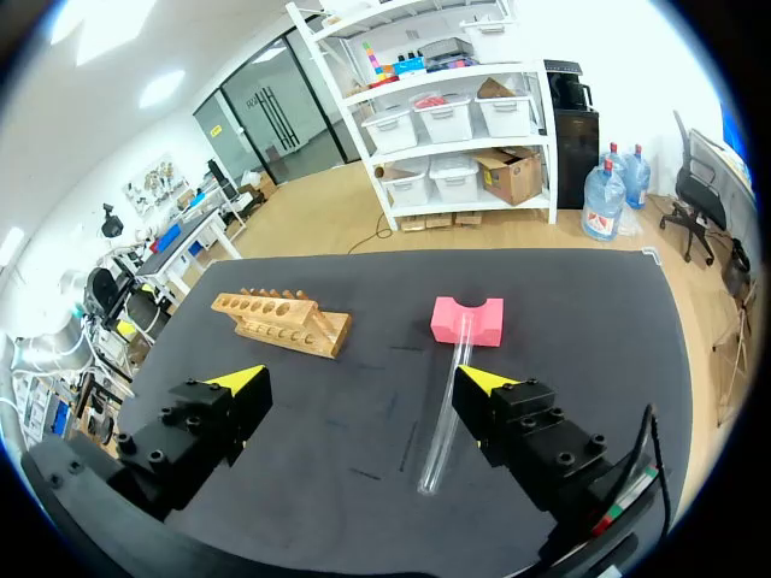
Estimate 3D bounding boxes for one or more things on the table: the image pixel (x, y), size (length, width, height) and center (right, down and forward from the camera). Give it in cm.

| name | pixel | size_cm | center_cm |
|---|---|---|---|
| pink foam block | [446, 319] | [7.9, 4.0, 4.1] | [9.7, 4.2, 28.5] |

